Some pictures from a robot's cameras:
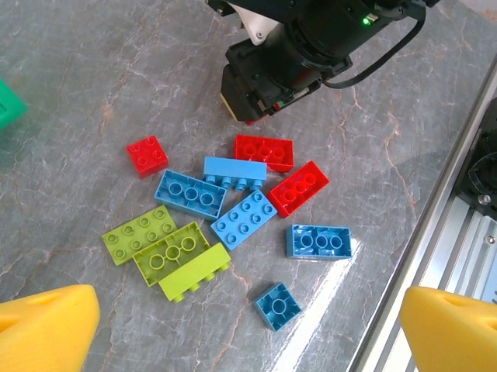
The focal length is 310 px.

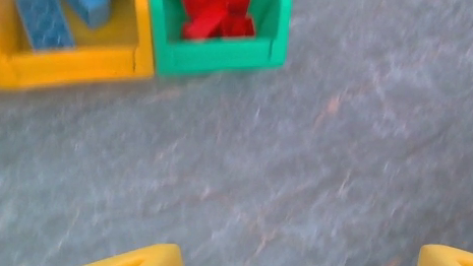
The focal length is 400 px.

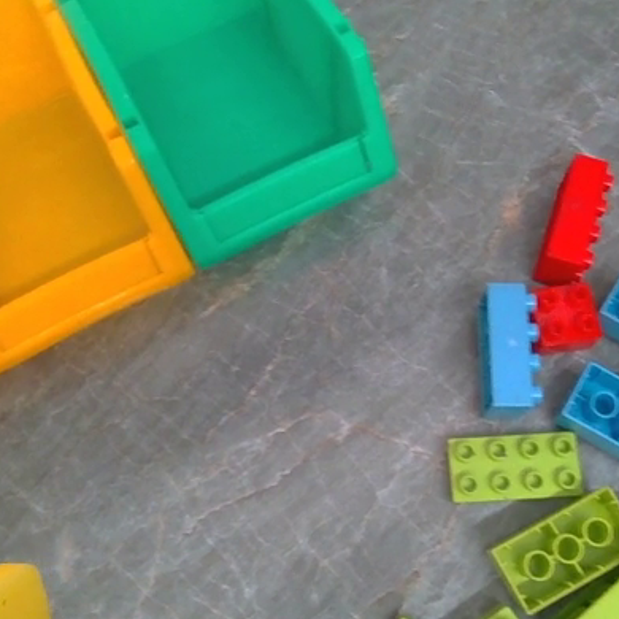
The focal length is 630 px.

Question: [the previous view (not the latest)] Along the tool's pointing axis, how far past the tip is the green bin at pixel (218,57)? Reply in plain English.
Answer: Along the gripper's pointing direction, the green bin at pixel (218,57) lies ahead of the fingertips by 28.2 cm.

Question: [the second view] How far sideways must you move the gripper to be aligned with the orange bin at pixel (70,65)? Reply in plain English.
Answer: For the fingers to line up with the orange bin at pixel (70,65), the hand should shift 18.8 cm left.

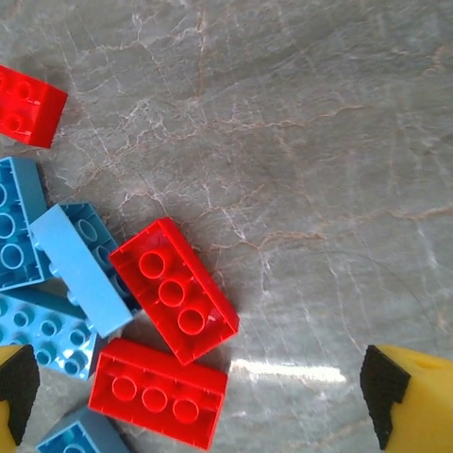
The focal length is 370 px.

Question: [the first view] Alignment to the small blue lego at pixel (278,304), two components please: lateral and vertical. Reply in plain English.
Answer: The horizontal and vertical correction to target the small blue lego at pixel (278,304) is 2.8 cm right and 15.2 cm down.

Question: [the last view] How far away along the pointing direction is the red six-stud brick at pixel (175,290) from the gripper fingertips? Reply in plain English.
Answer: The forward distance from the fingertips along the tool axis to the red six-stud brick at pixel (175,290) is 7.8 cm.

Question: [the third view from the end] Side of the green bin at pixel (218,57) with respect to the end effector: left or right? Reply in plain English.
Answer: Horizontally, the green bin at pixel (218,57) is offset from the gripper to the left.

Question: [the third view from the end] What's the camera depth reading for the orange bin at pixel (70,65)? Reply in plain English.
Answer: From the lens, the orange bin at pixel (70,65) is about 32.5 cm away.

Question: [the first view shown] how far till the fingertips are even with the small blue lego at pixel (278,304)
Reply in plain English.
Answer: Projected onto the approach axis, the distance from the fingertips to the small blue lego at pixel (278,304) comes to 14.0 cm.

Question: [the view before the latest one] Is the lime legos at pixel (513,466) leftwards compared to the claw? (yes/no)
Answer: no

